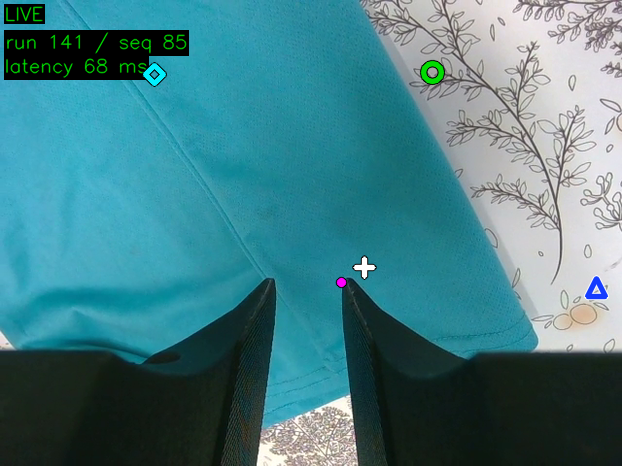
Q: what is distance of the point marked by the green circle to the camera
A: The point marked by the green circle has a depth from the camera of 15.9 cm.
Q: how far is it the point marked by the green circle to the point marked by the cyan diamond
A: Going straight from the point marked by the green circle to the point marked by the cyan diamond covers 13.0 cm.
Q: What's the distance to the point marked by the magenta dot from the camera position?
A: In this image, the depth of the point marked by the magenta dot is roughly 20.8 cm.
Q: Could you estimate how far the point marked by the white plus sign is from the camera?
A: From the viewpoint of this photo, the point marked by the white plus sign is 20.1 cm away.
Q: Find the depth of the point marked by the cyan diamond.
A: From the lens, the point marked by the cyan diamond is about 18.4 cm away.
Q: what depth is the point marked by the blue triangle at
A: From the look of it, the point marked by the blue triangle is 18.2 cm from the camera.
